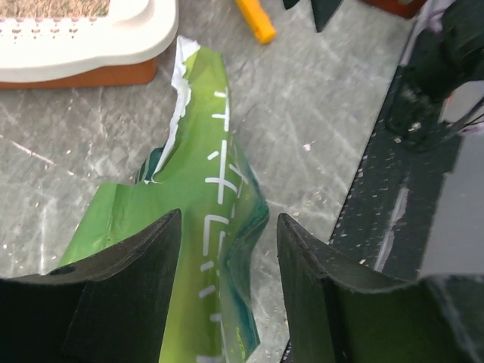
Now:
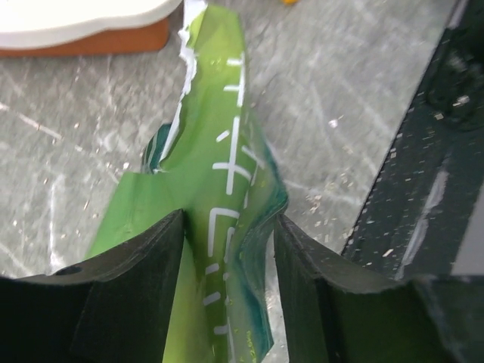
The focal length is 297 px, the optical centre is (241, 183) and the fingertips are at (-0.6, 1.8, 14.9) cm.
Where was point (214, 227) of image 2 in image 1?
[209, 230]
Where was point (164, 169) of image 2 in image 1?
[158, 181]
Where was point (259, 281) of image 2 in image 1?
[245, 290]
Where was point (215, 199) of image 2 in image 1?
[208, 207]
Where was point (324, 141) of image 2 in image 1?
[299, 163]
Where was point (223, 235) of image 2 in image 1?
[216, 238]
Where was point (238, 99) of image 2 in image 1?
[225, 125]
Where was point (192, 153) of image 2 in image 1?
[185, 168]
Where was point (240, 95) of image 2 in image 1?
[226, 122]
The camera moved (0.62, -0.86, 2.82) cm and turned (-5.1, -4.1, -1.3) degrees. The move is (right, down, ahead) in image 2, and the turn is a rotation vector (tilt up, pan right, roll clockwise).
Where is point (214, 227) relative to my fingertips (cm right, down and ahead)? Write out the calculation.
In image 1: (209, 230)
Lens distortion: small
With the camera's turn undone = (209, 230) rotated by (5.1, 4.1, 1.3) degrees = (230, 203)
Parallax in y = 203 - 227 = -24 px
Pixels from centre = 203 - 183 = 20 px
Depth = (focal length * move down - pixels from centre * move ahead) / parallax = (297 * (-0.86) - 20 * 2.82) / (-24) = (-255.42 - 56.4) / (-24) = -311.82 / (-24) = 13.0 cm
Right of the camera = (x - centre x) * depth / focal length = (214 - 241) * 13.0 / 297 = -1.2 cm
Down from the camera = (y - centre y) * depth / focal length = (227 - 183) * 13.0 / 297 = 1.9 cm
Offset = (right, down, depth) - fingertips = (-1.2, 1.9, 13.0) - (-0.6, 1.8, 14.9) = (-0.6, 0.1, -1.9) cm
If I closed now, would that point be between the fingertips? maybe
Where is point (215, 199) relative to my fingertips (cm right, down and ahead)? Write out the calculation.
In image 1: (208, 207)
Lens distortion: small
With the camera's turn undone = (208, 207) rotated by (5.1, 4.1, 1.3) degrees = (229, 180)
Parallax in y = 180 - 199 = -19 px
Pixels from centre = 180 - 183 = -3 px
Depth = (focal length * move down - pixels from centre * move ahead) / parallax = (297 * (-0.86) - (-3) * 2.82) / (-19) = (-255.42 - (-8.46)) / (-19) = -246.96 / (-19) = 13.0 cm
Right of the camera = (x - centre x) * depth / focal length = (215 - 241) * 13.0 / 297 = -1.1 cm
Down from the camera = (y - centre y) * depth / focal length = (199 - 183) * 13.0 / 297 = 0.7 cm
Offset = (right, down, depth) - fingertips = (-1.1, 0.7, 13.0) - (-0.6, 1.8, 14.9) = (-0.5, -1.1, -1.9) cm
If I closed now, would that point be between the fingertips? no
